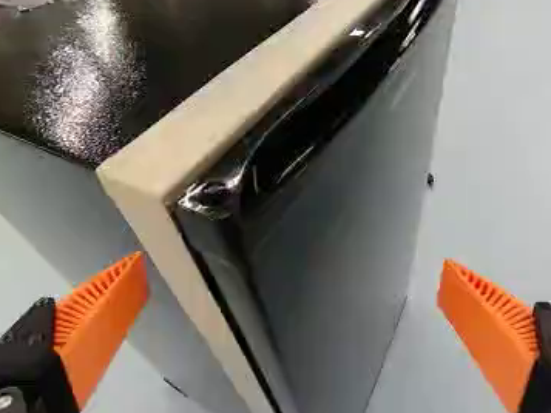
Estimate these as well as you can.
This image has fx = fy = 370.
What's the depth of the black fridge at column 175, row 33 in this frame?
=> approx. 318 mm
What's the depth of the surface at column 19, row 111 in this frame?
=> approx. 257 mm
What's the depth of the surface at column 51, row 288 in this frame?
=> approx. 1159 mm
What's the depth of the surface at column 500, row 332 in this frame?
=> approx. 127 mm
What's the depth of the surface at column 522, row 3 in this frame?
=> approx. 2161 mm
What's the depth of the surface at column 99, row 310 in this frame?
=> approx. 143 mm
